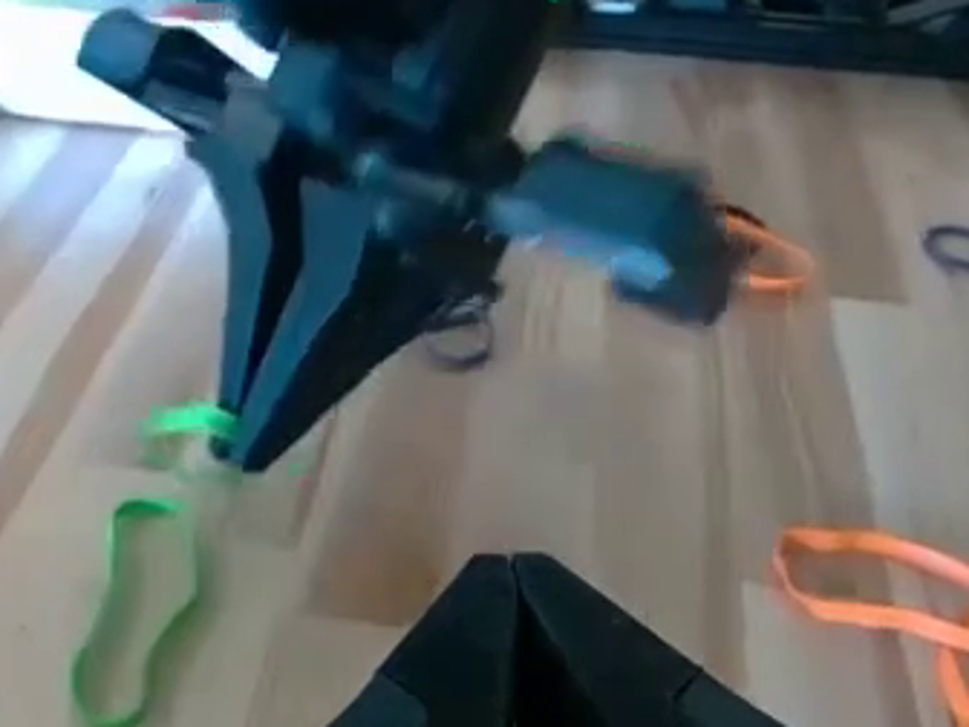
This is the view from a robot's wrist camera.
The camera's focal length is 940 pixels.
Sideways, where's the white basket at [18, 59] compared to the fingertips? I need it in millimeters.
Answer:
201 mm to the left
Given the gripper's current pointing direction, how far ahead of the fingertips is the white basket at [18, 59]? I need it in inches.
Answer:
roughly 14.2 in
